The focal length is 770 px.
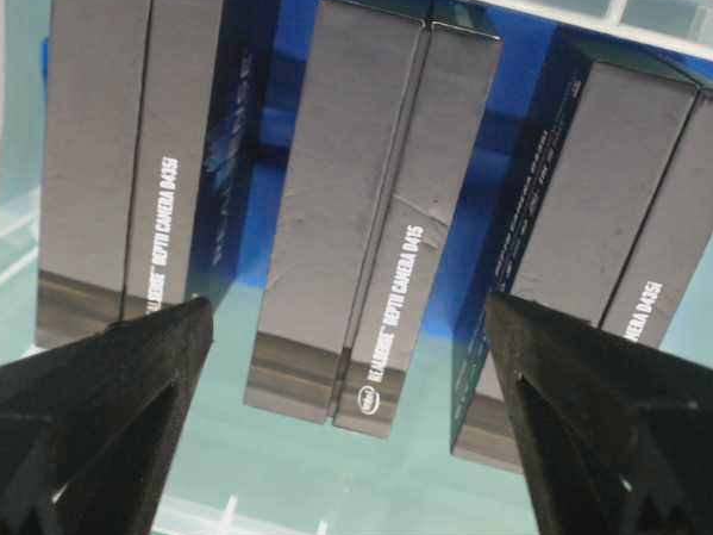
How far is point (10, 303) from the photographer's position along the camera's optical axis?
33.0cm

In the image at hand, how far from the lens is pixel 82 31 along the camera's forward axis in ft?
0.759

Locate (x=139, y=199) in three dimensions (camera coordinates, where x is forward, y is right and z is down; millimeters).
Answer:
(252, -71, -22)

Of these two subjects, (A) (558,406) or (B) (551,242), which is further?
(B) (551,242)

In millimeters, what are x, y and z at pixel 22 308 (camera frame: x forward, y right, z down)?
(331, -144, 17)

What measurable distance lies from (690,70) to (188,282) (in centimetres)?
17.9

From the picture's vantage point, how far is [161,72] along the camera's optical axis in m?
0.235

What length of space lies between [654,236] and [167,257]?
15.6 centimetres

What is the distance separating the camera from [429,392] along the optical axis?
1.264 ft

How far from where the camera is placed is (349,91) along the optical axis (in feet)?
0.757

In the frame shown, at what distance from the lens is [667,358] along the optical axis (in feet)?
0.357

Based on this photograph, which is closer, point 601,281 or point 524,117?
point 601,281

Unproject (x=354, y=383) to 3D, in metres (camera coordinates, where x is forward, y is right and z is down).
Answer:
(0.269, -0.001, 0.040)

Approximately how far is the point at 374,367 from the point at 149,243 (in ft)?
0.285

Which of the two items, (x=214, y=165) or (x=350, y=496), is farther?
(x=350, y=496)

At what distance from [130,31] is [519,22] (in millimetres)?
150

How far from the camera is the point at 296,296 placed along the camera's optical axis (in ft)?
0.851

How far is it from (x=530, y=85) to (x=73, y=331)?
199mm

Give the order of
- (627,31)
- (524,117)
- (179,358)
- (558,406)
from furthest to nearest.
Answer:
(524,117), (627,31), (179,358), (558,406)

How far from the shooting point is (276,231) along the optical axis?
0.251m

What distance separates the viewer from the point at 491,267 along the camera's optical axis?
0.299 meters

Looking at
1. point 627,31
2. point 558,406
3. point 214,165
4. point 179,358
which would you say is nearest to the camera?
point 558,406
